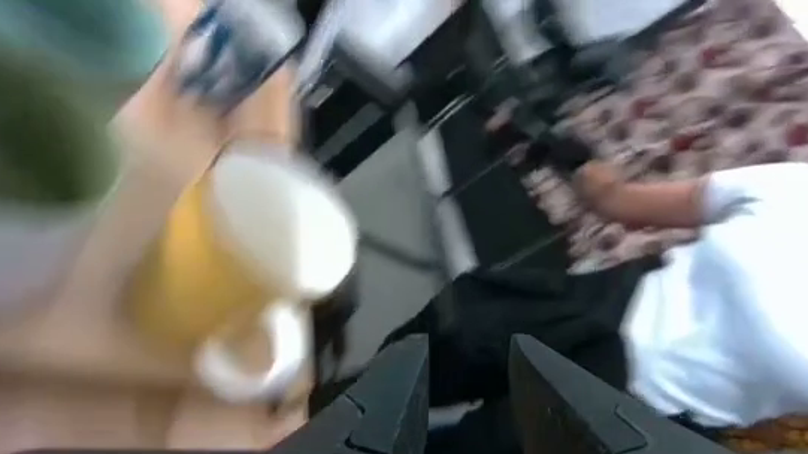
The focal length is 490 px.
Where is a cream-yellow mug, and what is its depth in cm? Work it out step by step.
Location: (251, 256)
Endpoints: (168, 223), (310, 306)
Size in the image = sqrt((310 - 168)**2 + (306 - 223)**2) = 164 px
Real size ~ 8.1 cm
Depth = focal length * real size / size in the image = 490 * 8.1 / 164 = 24.2 cm
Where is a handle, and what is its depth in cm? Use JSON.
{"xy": [241, 387], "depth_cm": 32.6}
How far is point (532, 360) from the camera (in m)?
0.090
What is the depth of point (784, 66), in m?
1.945
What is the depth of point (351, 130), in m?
0.818
